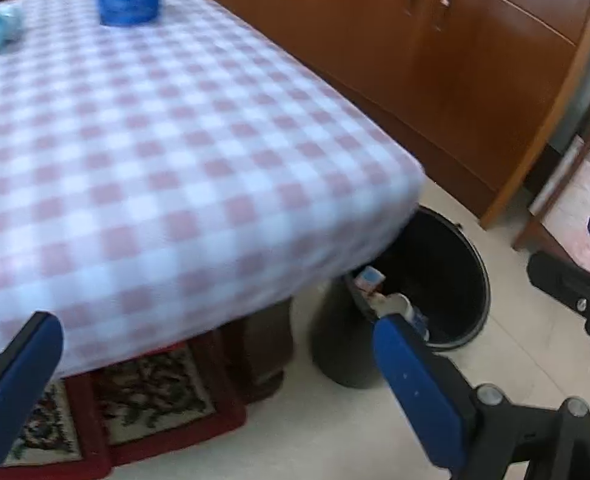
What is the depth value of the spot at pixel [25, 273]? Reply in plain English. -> The camera sees the spot at pixel [25, 273] at a depth of 12.5 cm.
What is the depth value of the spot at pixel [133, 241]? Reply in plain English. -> The camera sees the spot at pixel [133, 241] at a depth of 14.9 cm.
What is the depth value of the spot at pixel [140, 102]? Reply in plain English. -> The camera sees the spot at pixel [140, 102] at a depth of 21.3 cm.
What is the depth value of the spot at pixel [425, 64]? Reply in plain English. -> The camera sees the spot at pixel [425, 64] at a depth of 86.2 cm.
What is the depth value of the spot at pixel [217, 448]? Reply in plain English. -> The camera sees the spot at pixel [217, 448] at a depth of 48.7 cm.
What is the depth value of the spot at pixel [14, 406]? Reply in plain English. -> The camera sees the spot at pixel [14, 406] at a depth of 6.3 cm.
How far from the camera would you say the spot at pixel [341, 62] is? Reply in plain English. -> The image puts the spot at pixel [341, 62] at a depth of 103.2 cm.
